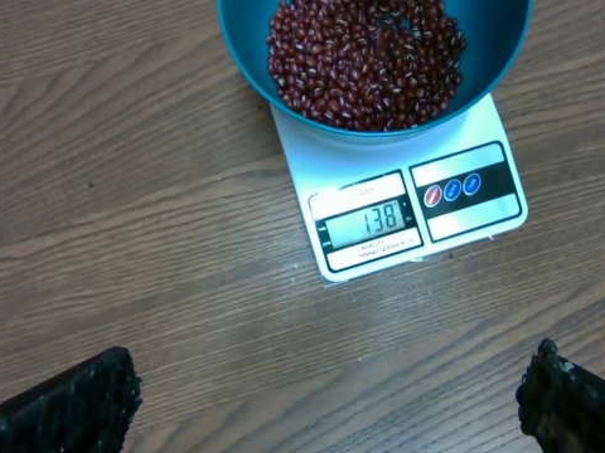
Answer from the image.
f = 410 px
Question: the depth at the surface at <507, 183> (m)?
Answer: I'd estimate 0.273 meters.

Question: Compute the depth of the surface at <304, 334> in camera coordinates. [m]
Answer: I'd estimate 0.291 meters.

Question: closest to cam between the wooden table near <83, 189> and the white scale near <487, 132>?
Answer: Going with the white scale.

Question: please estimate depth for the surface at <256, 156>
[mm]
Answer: About 312 millimeters from the camera.

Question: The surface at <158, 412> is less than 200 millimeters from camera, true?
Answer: No.

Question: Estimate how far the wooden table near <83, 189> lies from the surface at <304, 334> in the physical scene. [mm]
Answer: Roughly 198 millimeters.

